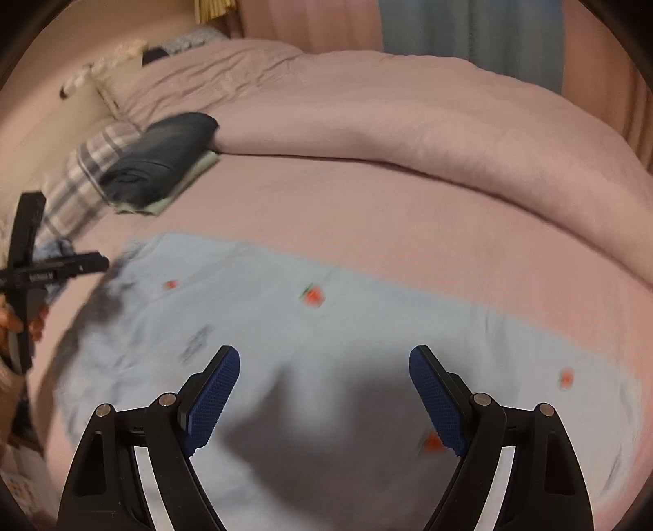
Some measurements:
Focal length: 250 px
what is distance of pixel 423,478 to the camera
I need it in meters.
0.11 m

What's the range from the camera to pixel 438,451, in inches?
5 in

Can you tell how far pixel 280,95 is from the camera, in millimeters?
429 mm

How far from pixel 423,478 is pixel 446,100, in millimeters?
477 mm

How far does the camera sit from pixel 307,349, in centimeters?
19 cm

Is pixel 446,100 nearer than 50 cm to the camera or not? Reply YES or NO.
YES

